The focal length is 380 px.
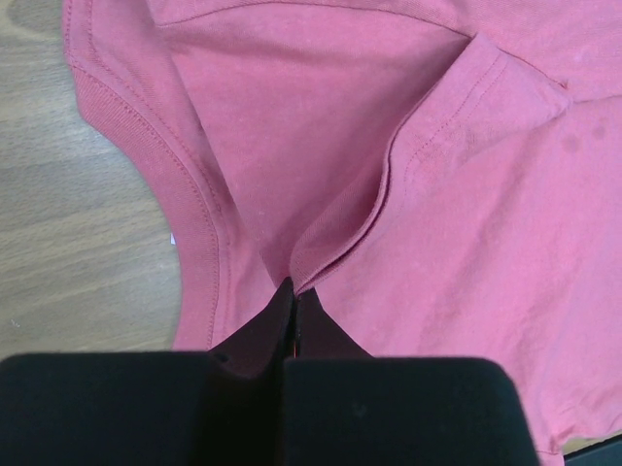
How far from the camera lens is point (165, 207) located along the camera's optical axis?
8.00 inches

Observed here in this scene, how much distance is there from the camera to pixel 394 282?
0.788 ft

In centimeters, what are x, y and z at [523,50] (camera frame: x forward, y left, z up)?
(21.2, -11.8, 10.6)

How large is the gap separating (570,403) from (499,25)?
0.290m

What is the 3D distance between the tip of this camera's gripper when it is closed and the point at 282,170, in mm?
80

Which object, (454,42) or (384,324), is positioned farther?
(384,324)

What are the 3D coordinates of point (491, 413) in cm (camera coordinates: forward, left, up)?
(3.0, -1.4, -1.4)

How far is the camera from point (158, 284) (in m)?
0.214

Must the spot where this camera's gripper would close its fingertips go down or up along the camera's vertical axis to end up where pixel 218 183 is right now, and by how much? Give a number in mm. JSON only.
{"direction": "up", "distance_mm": 48}

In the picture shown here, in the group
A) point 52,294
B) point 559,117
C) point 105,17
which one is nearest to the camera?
point 105,17

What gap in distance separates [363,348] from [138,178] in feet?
0.559

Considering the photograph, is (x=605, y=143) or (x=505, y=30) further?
(x=605, y=143)

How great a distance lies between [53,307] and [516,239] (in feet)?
0.926

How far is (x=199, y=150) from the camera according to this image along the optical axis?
0.198 m

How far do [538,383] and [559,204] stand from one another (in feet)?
0.458

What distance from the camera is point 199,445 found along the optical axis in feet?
0.117

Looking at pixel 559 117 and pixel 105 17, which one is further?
pixel 559 117

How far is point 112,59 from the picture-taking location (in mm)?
178

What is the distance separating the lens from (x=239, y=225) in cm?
21.3

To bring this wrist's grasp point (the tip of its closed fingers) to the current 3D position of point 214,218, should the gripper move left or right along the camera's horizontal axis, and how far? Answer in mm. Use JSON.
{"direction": "left", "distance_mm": 48}

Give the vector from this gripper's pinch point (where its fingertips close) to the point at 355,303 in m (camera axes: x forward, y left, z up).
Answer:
(0.089, -0.032, -0.022)

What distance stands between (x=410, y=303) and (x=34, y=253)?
0.218 metres

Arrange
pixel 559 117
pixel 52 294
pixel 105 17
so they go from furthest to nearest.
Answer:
pixel 559 117, pixel 52 294, pixel 105 17

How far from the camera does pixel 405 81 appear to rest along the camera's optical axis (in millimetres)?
206

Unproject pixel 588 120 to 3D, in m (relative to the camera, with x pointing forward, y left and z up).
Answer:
(0.239, -0.174, 0.074)

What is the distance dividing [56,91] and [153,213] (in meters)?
0.071

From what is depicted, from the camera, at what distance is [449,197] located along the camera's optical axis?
0.758ft
